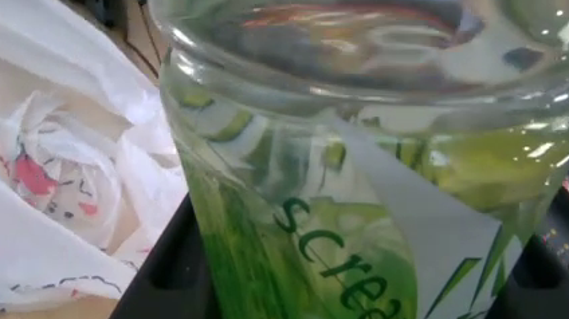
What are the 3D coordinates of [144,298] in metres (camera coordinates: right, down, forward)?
(-0.024, 0.024, 0.077)

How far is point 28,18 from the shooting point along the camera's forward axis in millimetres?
375

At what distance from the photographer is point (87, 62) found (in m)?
0.410

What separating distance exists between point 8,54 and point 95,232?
0.606 feet

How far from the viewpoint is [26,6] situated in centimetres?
36.6

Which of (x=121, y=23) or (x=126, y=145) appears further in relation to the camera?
(x=121, y=23)

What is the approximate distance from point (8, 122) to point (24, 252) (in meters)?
0.173

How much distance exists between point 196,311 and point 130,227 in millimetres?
301

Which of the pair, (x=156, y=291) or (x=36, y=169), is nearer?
(x=156, y=291)

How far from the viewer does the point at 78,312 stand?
0.295m

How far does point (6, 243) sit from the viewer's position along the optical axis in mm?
234

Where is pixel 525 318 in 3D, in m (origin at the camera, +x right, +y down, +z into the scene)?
(0.040, 0.026, 0.069)

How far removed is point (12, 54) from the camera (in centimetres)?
40.2

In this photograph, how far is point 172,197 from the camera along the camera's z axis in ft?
1.063

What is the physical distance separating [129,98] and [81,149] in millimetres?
64

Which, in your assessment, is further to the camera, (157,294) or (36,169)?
(36,169)

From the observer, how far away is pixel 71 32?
39.0 centimetres
